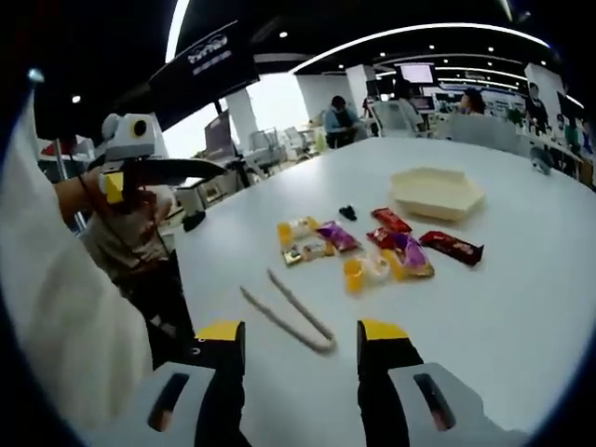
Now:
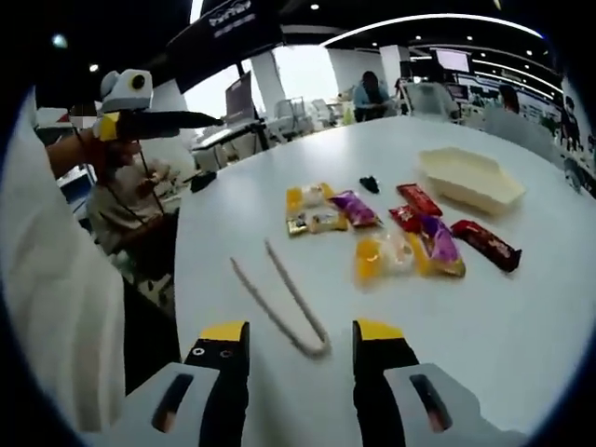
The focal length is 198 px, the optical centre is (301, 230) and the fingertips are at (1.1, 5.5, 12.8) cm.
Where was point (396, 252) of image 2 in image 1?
[375, 266]
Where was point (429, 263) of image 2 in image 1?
[403, 270]
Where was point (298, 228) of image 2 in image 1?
[294, 258]
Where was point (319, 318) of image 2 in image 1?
[323, 323]
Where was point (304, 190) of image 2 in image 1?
[292, 224]
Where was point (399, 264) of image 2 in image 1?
[379, 275]
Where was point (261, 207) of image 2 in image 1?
[253, 240]
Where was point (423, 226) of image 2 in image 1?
[395, 243]
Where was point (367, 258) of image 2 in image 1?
[353, 274]
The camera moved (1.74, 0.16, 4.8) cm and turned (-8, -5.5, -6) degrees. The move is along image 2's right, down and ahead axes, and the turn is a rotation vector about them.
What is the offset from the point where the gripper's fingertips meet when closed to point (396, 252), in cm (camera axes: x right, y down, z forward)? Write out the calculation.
In image 1: (375, 266)
Lens distortion: small
With the camera's turn undone = (375, 266) rotated by (8, 5.5, 6) degrees = (393, 248)
Shift in y = 248 - 252 = -4 px, too small to triangulate
Estimated depth: about 15.6 cm
Right of the camera: about 8.2 cm
Down from the camera: about 1.9 cm
Offset = (right, down, depth) - fingertips = (8.2, 1.9, 15.6) - (1.1, 5.5, 12.8) = (7.1, -3.6, 2.8) cm
If I closed now, would that point be between the fingertips? no
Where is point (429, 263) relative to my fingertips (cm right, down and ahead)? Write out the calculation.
In image 1: (403, 270)
Lens distortion: too large to triangulate
Estimated depth: about 14.9 cm
Right of the camera: about 11.5 cm
Down from the camera: about 2.9 cm
Offset = (right, down, depth) - fingertips = (11.5, 2.9, 14.9) - (1.1, 5.5, 12.8) = (10.4, -2.6, 2.1) cm
If I closed now, would that point be between the fingertips? no
